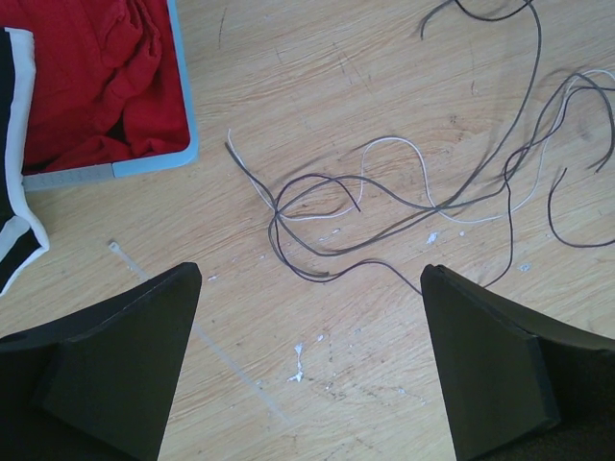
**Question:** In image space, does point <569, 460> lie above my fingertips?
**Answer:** No.

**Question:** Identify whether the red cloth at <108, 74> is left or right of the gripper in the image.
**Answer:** Left.

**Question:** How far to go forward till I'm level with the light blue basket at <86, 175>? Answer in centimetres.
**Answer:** 12.7 cm.

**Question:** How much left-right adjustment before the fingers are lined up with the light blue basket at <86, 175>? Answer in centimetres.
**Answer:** 15.4 cm to the left.

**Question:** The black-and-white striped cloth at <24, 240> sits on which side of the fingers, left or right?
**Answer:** Left.

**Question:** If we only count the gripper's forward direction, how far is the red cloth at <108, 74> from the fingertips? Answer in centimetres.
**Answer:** 21.5 cm.

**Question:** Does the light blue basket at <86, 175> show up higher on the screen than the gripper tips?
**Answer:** Yes.

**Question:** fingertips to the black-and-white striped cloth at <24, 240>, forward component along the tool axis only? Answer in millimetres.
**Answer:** 121 mm.

